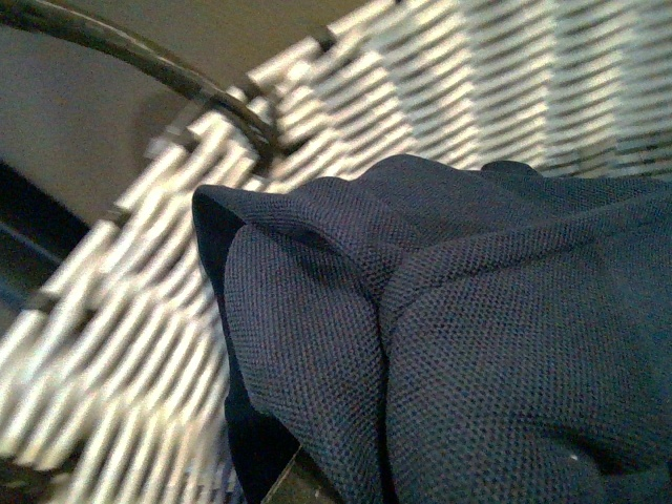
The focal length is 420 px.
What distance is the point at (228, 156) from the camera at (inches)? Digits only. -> 6.2
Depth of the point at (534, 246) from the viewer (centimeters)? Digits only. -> 7.1
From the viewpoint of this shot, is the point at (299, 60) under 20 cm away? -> yes
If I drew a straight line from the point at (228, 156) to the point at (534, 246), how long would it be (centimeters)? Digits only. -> 11.9
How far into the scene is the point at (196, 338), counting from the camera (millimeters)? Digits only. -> 155
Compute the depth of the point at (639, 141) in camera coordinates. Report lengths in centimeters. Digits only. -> 22.5
